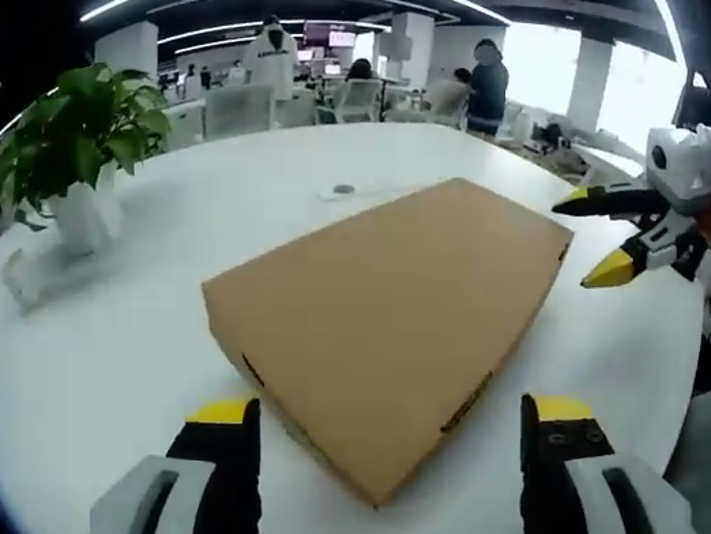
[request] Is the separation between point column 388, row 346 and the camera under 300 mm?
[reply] Yes
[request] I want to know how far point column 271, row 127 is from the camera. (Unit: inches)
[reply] Roughly 64.9 in
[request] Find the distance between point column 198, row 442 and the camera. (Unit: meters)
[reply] Roughly 0.070 m
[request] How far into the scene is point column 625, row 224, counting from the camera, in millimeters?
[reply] Roughly 495 mm
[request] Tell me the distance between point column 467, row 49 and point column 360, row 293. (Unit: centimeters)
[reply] Roughly 644.0 cm
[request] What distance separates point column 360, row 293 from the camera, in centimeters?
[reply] Roughly 16.2 cm
